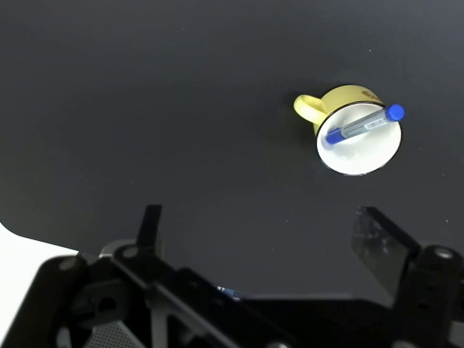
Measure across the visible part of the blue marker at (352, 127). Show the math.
Physical span ≈ 9.2 cm
Edge pixels: (325, 138), (403, 109)
Span in the image = √((403 - 325)² + (138 - 109)²) = 83 px
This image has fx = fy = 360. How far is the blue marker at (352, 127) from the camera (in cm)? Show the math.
Distance = focal length × physical span / span in the image = 360 × 9.2 / 83 = 39.9 cm
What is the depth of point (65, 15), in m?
0.496
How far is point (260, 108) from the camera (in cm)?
51.3
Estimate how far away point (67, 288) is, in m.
0.097
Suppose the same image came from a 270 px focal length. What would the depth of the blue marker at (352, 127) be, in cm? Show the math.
Distance = focal length × physical span / span in the image = 270 × 9.2 / 83 = 29.9 cm
